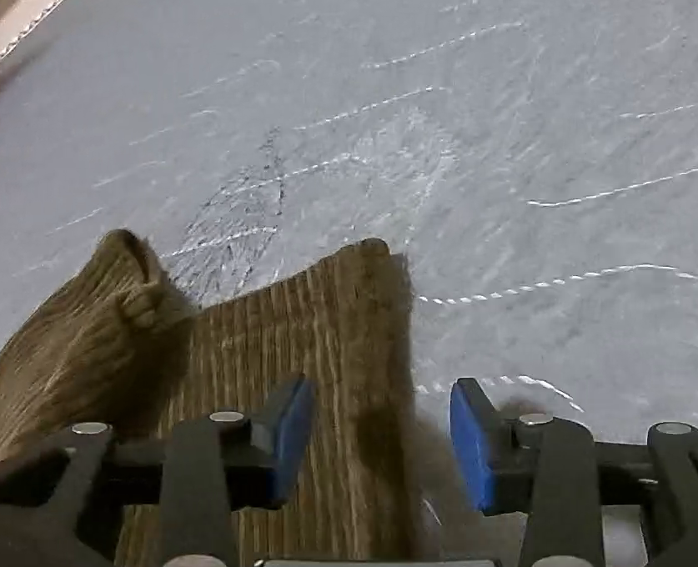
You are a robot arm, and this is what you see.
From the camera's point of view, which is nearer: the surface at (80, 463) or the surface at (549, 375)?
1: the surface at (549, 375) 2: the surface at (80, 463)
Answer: 2: the surface at (80, 463)
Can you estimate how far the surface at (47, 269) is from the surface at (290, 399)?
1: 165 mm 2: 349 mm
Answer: 2: 349 mm
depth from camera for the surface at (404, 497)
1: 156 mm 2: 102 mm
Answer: 1: 156 mm
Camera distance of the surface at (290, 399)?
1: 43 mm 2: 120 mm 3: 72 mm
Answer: 2: 120 mm
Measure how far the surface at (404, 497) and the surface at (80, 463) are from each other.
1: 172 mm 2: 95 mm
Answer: 2: 95 mm
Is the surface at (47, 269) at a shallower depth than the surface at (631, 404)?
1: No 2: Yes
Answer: 1: No
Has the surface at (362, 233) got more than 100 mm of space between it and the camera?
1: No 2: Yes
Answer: 2: Yes
